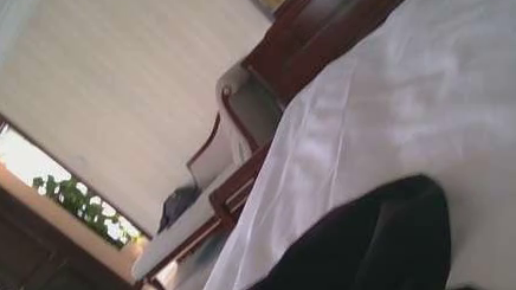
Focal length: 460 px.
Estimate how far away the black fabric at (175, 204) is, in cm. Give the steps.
Real span ≈ 43.5 cm
Opposite edges: (160, 220), (195, 185)
Apparent span = √((195 - 160)² + (220 - 185)²) = 49 px
Depth = focal length · real span / apparent span = 460 · 43.5 / 49 = 408.4 cm
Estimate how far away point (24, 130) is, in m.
4.09
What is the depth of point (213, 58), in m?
3.54
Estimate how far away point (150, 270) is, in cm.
376.0
